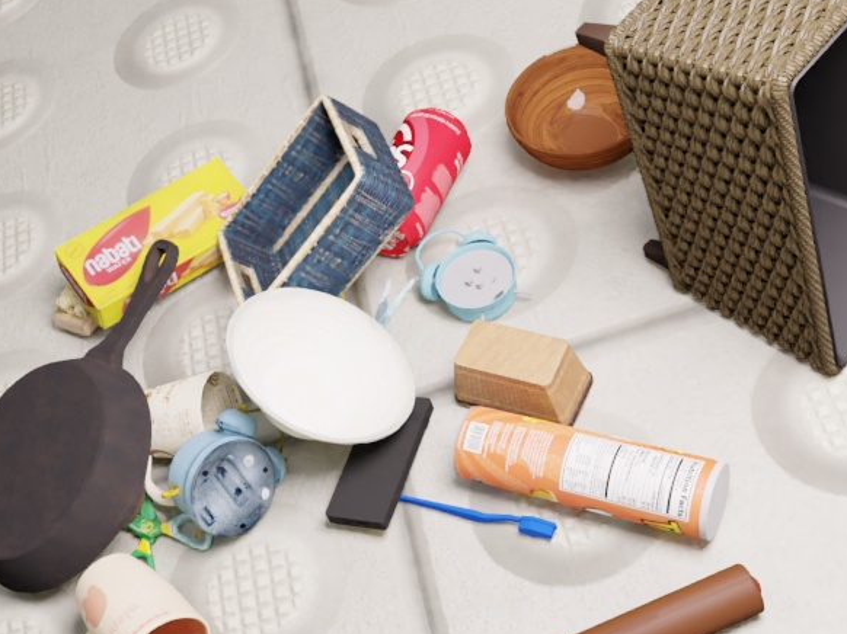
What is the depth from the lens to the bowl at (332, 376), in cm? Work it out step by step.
Edge pixels: (227, 365), (410, 365)
True size across the view: about 16.1 cm
Size in the image = 410 - 227 = 183 px
Focal length: about 1340 px
Depth = focal length * true size / size in the image = 1340 * 16.1 / 183 = 117.9 cm
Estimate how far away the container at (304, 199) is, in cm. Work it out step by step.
Edge pixels: (374, 122), (242, 301)
True size across the view: about 20.9 cm
Size in the image = sqrt((374 - 242)^2 + (301 - 122)^2) = 222 px
Depth = focal length * true size / size in the image = 1340 * 20.9 / 222 = 126.2 cm
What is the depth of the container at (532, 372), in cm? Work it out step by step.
Edge pixels: (454, 358), (591, 385)
True size across the view: about 12.0 cm
Size in the image = sqrt((591 - 454)^2 + (385 - 358)^2) = 140 px
Depth = focal length * true size / size in the image = 1340 * 12.0 / 140 = 114.9 cm
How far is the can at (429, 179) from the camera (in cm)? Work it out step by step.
Edge pixels: (452, 114), (378, 253)
True size across the view: about 15.4 cm
Size in the image = sqrt((452 - 378)^2 + (253 - 114)^2) = 157 px
Depth = focal length * true size / size in the image = 1340 * 15.4 / 157 = 131.4 cm
